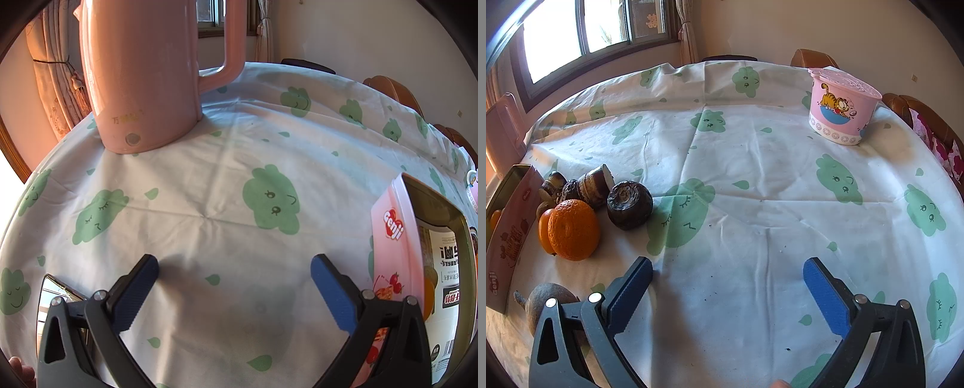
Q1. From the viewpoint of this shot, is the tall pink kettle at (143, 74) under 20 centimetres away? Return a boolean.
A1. True

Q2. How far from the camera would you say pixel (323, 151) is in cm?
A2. 17.8 centimetres

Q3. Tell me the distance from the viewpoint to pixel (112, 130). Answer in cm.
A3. 15.2 centimetres

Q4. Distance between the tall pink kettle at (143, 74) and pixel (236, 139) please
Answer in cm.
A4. 11.8 centimetres

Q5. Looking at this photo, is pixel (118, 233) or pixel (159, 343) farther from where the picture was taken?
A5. Pixel (118, 233)

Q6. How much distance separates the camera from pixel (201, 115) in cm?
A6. 22.0 centimetres

